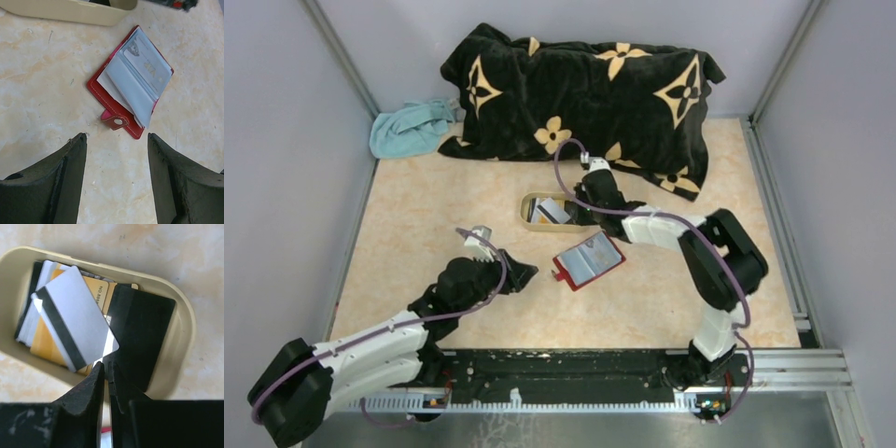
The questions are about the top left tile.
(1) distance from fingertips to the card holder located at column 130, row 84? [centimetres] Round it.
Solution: 14 centimetres
